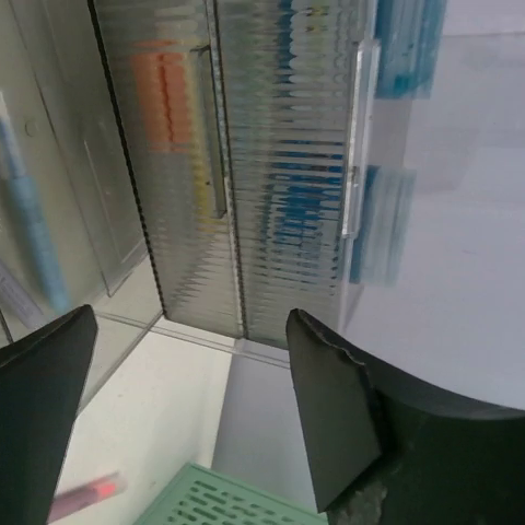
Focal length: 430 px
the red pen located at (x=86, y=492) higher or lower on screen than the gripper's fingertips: Lower.
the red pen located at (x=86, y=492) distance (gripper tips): 9 in.
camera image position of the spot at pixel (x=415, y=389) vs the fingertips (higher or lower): Lower.
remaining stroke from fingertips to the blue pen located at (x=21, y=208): 3 in.
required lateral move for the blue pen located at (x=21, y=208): Left.
